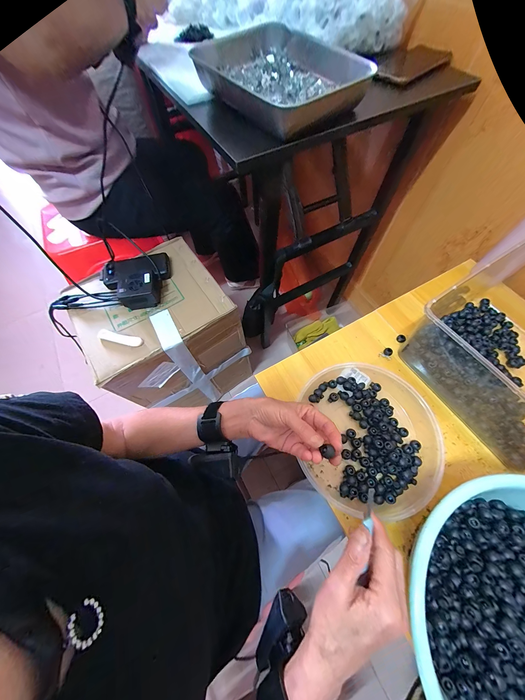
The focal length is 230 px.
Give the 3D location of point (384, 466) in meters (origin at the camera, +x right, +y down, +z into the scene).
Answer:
(0.190, 0.182, 0.365)

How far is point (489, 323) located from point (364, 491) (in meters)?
0.426

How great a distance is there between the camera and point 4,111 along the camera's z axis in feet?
1.322

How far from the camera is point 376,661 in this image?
656mm

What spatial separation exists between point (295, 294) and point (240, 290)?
1.453 feet

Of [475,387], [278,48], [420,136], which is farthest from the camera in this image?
[420,136]

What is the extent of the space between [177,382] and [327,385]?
42.1cm

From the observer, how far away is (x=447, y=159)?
0.538m

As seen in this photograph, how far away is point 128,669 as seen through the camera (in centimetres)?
21.6

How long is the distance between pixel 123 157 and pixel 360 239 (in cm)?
67.6

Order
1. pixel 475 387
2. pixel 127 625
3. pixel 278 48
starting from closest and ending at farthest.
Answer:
pixel 127 625 → pixel 475 387 → pixel 278 48

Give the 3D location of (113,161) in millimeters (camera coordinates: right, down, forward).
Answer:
(-353, -446, 555)

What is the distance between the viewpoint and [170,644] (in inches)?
9.50

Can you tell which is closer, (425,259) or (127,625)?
(127,625)

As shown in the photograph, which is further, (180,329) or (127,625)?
(180,329)

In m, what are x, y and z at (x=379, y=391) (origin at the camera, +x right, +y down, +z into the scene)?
(0.213, 0.075, 0.427)

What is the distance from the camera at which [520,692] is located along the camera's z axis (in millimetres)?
241

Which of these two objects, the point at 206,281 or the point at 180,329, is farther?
the point at 206,281

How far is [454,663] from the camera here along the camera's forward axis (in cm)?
26.2

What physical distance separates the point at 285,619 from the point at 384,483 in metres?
0.216

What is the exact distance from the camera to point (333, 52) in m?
0.376

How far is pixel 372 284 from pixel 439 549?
2.862 ft

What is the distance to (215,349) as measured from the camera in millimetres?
642
